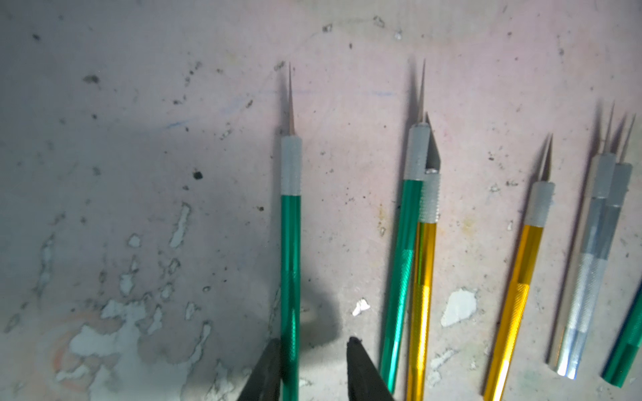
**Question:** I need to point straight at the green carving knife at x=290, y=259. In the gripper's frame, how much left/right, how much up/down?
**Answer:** Left by 10 mm; up by 33 mm.

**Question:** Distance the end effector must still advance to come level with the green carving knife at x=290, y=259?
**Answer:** 9 mm.

